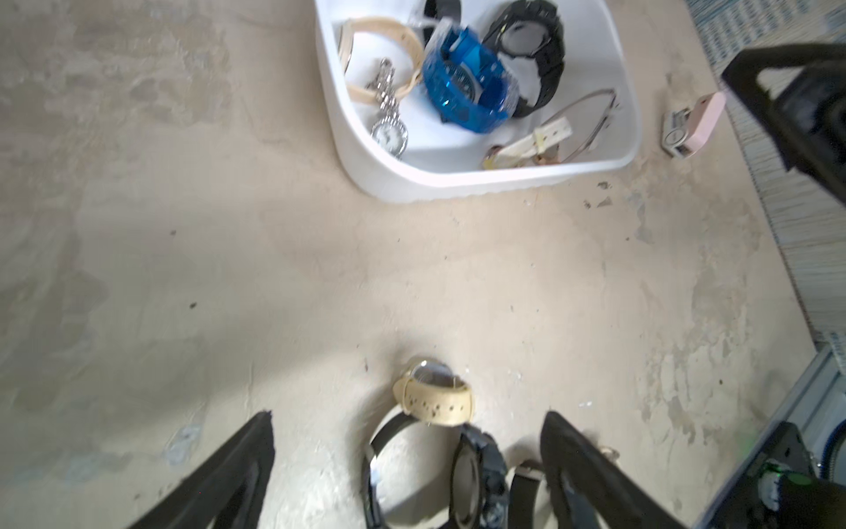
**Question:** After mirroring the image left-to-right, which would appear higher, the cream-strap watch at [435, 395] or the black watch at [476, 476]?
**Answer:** the cream-strap watch

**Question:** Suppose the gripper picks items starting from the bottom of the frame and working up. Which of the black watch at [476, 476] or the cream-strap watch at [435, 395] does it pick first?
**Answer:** the black watch

